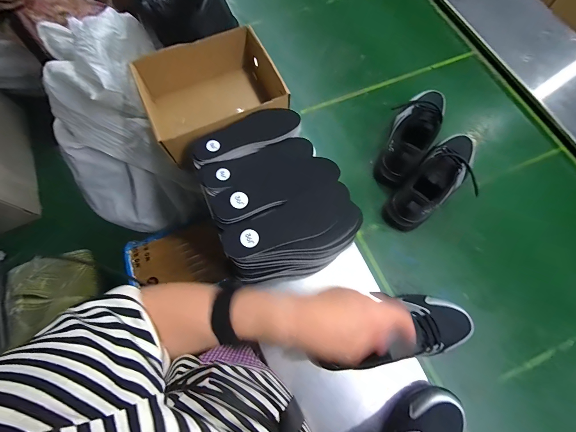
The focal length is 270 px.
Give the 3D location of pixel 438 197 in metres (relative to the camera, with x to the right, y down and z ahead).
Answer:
(0.280, -0.034, 0.507)

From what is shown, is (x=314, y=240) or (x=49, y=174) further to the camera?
(x=49, y=174)

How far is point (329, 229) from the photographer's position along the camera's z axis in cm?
42.7

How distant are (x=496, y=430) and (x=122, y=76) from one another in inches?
40.89

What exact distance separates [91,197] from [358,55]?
2.654ft

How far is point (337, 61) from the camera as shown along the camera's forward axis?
0.715 metres

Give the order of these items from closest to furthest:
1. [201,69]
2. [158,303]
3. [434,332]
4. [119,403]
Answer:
1. [119,403]
2. [158,303]
3. [434,332]
4. [201,69]

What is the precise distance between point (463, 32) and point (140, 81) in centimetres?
80.5

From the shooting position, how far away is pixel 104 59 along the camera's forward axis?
58.5 centimetres

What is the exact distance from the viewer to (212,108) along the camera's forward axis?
25.08 inches

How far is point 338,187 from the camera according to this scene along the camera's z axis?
440 mm

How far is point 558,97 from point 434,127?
49.1cm

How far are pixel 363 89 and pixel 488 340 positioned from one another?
598 mm

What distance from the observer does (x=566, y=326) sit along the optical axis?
19.50 inches

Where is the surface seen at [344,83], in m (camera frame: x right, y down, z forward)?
(0.142, -0.336, 0.689)

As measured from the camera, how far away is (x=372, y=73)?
2.276 feet

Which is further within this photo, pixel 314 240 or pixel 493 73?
pixel 493 73

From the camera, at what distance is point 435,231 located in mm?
568

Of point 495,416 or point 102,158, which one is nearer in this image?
point 495,416

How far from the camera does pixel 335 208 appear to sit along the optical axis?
1.417ft

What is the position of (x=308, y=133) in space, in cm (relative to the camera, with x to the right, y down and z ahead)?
(4.8, -18.9, 62.6)

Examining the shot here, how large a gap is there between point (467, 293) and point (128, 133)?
0.843 m

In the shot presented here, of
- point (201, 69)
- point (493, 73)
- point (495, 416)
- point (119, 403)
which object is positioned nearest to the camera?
point (119, 403)
